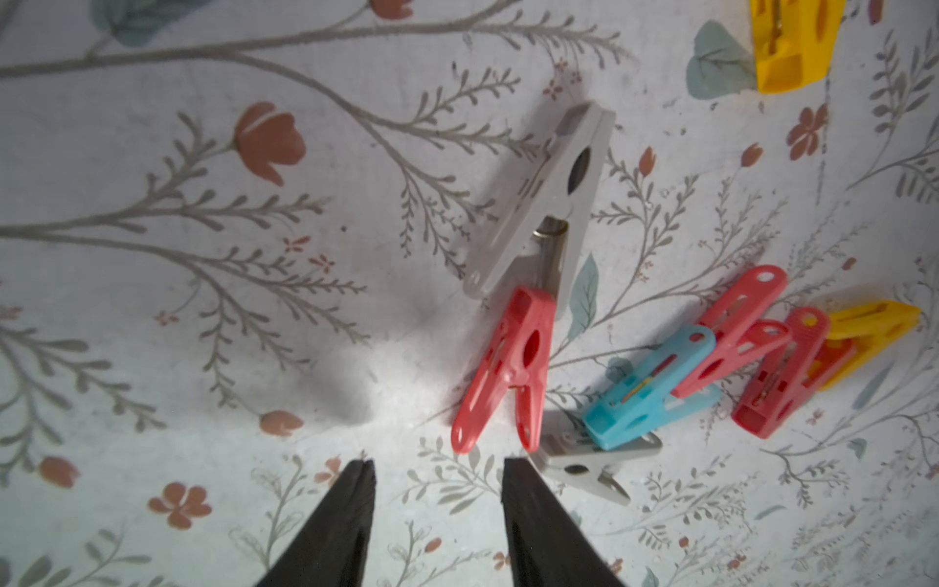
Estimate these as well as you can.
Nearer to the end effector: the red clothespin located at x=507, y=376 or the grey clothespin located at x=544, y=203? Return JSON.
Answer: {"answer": "red clothespin"}
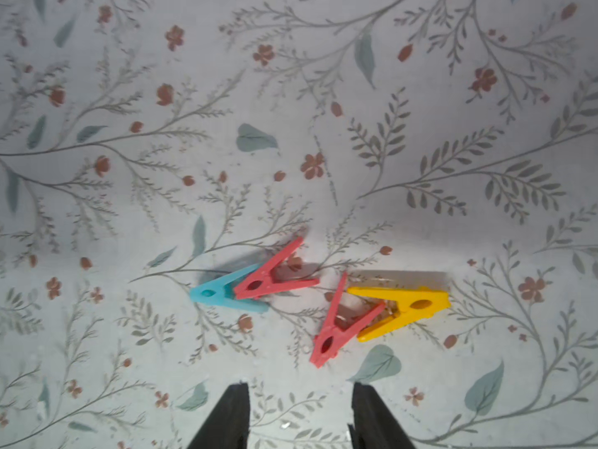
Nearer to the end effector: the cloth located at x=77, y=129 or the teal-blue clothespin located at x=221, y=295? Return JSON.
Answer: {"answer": "teal-blue clothespin"}
